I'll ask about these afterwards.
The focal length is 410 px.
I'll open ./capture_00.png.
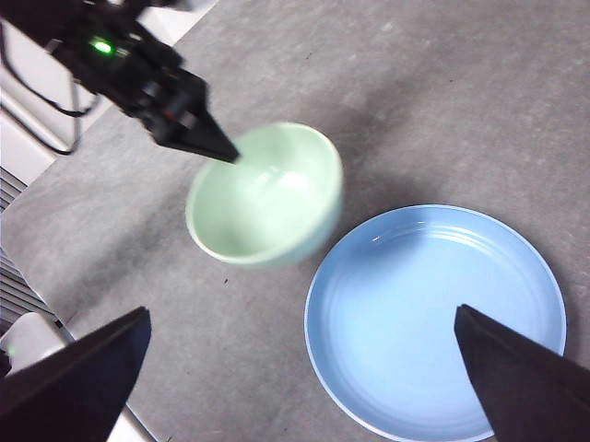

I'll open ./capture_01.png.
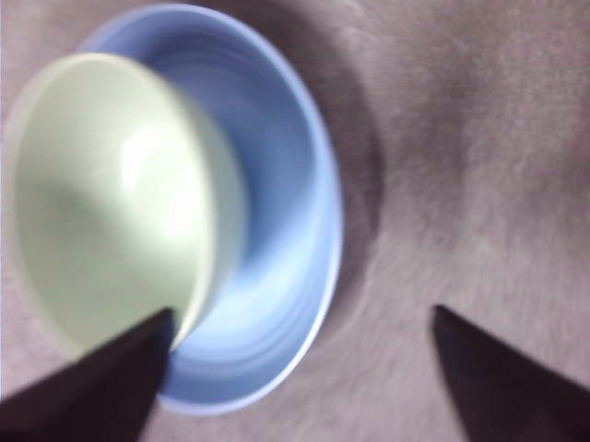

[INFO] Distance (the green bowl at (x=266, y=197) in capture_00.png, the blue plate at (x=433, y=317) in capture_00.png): 19 cm.
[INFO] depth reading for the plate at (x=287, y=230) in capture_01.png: 21 cm.
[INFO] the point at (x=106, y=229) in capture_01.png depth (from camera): 25 cm.
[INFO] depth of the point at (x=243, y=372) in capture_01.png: 21 cm.
